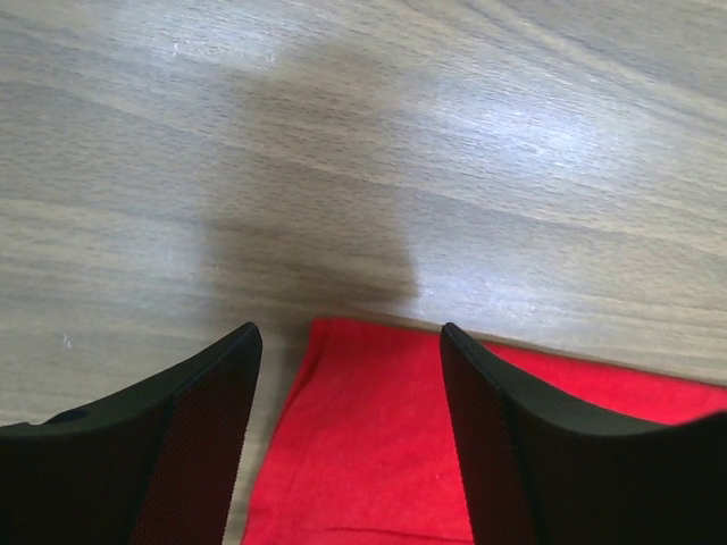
How much further from the camera does the spot at (x=84, y=166) appear to be than the spot at (x=471, y=470) in inches? No need to be exact. Tell me briefly. -> By about 1 in.
is the camera less than 8 in away from the spot at (x=61, y=17) -> Yes
Estimate the camera's range to the spot at (x=372, y=100). I need it in inches. No need to be exact. Tell me briefly. -> Estimated at 6 in.
Could you estimate how far the spot at (x=174, y=432) is from the camera in inches? No need to be exact. Tell me briefly. -> I'd estimate 3 in.
Compared with the spot at (x=387, y=444), is the spot at (x=648, y=60) closer to the camera? -> Yes
How far off is the spot at (x=471, y=470) from the spot at (x=84, y=166) in inches? No need to be exact. Tell me briefly. -> Estimated: 6 in.
Roughly how far is the spot at (x=372, y=100) from the spot at (x=648, y=60) in the actual scene in inches? No need to be exact. Tell me briefly. -> Approximately 4 in.
Distance of the spot at (x=387, y=444) relative to the spot at (x=174, y=432) in inches? No need to be exact. Tell me briefly. -> About 5 in, straight-line.
